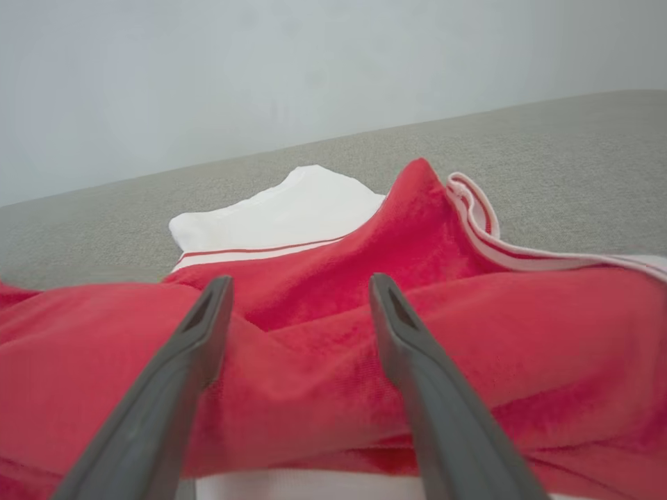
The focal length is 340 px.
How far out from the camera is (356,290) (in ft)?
0.58

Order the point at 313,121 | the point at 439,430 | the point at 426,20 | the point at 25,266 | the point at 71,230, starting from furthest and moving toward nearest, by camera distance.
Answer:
the point at 313,121, the point at 426,20, the point at 71,230, the point at 25,266, the point at 439,430

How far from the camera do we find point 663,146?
24.8cm

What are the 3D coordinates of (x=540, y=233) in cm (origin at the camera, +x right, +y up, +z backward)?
(11.1, 0.9, -18.8)

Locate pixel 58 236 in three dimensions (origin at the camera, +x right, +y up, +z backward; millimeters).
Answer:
(-247, 13, -289)

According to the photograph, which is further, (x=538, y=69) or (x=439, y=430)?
(x=538, y=69)

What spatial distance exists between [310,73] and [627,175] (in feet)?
1.29

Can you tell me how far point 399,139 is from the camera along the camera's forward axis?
1.097 ft

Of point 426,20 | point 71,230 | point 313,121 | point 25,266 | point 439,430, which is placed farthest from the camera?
point 313,121

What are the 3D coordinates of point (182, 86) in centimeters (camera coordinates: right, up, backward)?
(-21.9, 23.7, -49.5)

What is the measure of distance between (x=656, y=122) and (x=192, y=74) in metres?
0.52

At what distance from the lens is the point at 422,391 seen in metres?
0.07

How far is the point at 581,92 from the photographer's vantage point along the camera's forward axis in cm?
49.0

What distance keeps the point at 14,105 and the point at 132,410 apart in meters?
0.69

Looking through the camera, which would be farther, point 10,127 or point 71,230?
point 10,127

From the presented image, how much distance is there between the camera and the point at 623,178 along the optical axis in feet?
0.72

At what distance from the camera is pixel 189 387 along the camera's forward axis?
72 mm

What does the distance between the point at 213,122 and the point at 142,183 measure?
20.2 centimetres

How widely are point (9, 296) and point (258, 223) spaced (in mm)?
164

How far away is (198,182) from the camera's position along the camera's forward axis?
0.33 m

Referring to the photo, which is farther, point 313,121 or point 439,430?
point 313,121

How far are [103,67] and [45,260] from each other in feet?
1.19

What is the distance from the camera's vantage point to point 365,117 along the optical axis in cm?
51.7
